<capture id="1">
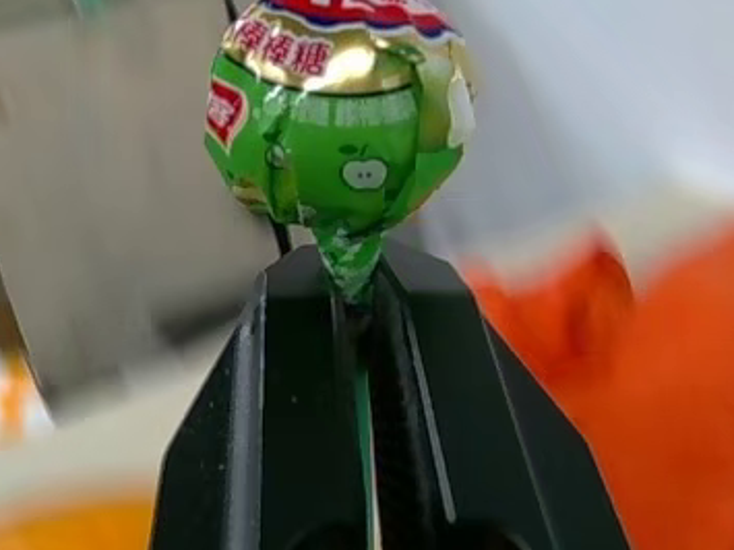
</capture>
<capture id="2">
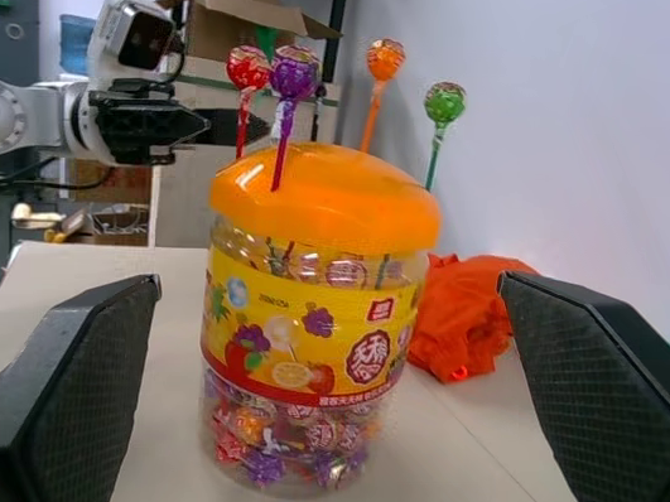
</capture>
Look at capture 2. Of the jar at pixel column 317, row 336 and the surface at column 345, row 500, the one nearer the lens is the jar at pixel column 317, row 336.
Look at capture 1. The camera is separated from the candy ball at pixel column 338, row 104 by 0.072 m.
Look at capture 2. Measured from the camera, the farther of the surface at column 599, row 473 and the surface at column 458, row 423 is the surface at column 458, row 423.
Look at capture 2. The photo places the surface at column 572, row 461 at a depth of 0.079 m.
